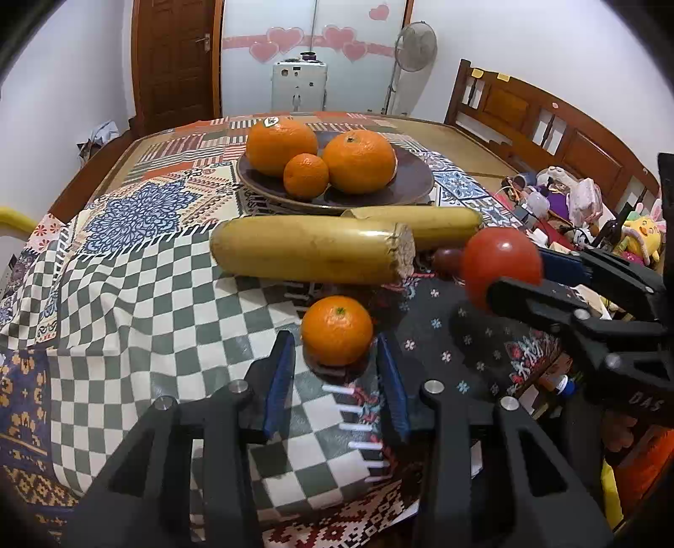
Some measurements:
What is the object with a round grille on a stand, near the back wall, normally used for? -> Circulating air to cool a room
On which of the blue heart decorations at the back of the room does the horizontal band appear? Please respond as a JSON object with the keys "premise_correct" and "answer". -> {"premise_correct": false, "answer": "The heart decorations are pink rather than blue; the horizontal band runs alongside the lower hearts."}
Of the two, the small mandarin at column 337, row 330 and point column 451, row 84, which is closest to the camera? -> small mandarin at column 337, row 330
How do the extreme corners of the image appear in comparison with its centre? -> Darkened, almost black
